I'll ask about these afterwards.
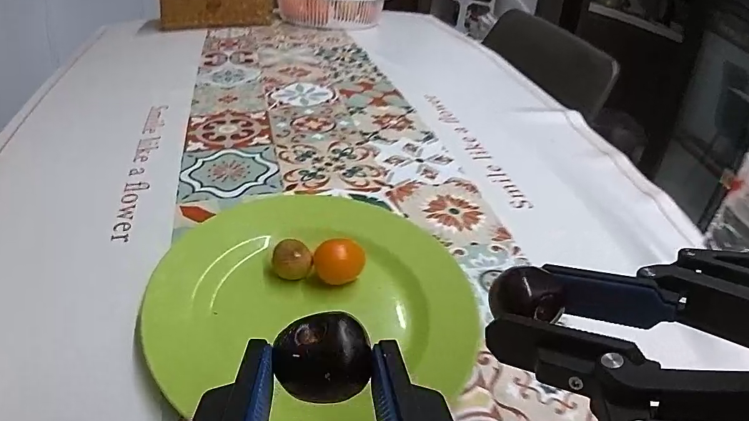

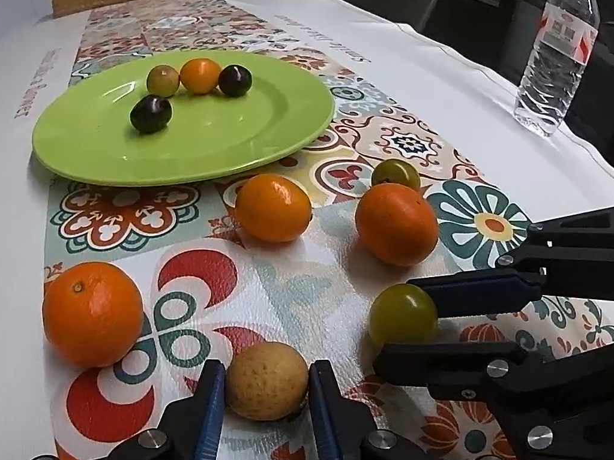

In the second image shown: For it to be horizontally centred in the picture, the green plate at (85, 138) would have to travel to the right.
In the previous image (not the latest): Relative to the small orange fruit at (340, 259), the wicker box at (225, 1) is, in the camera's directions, 21.6 centimeters to the left, 51.7 centimeters up and 52.5 centimeters forward.
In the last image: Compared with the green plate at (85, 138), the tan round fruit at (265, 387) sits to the right in the photo.
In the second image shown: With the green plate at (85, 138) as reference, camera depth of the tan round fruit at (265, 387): closer.
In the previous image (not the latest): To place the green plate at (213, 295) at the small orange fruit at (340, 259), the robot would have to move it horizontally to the right in the image.
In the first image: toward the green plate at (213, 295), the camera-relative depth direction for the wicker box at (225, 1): closer
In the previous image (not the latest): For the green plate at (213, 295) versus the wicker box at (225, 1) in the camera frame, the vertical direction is down.
